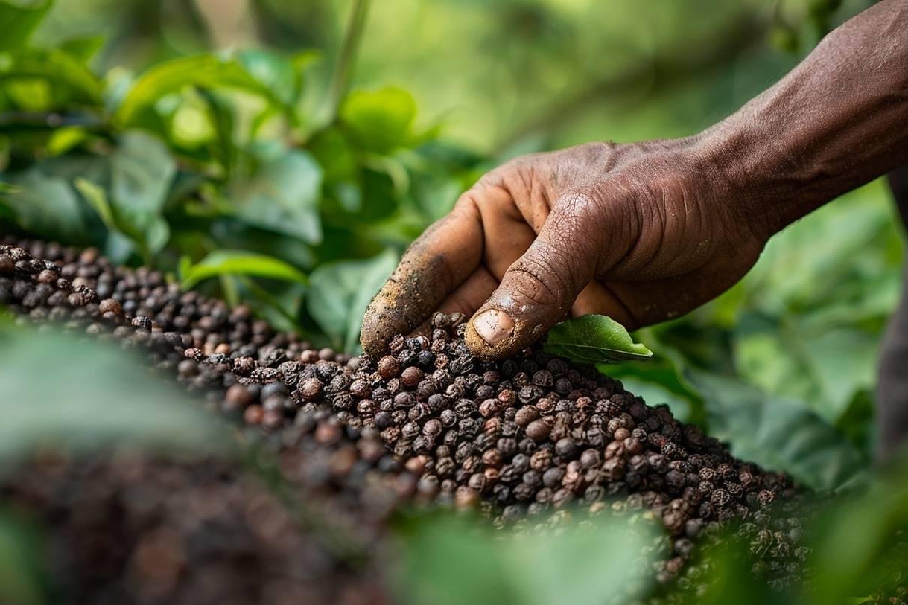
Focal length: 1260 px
Find the distance between the leaf @ (777, 431) and the camera.
(A) 588 mm
(B) 293 mm
(C) 146 mm
A
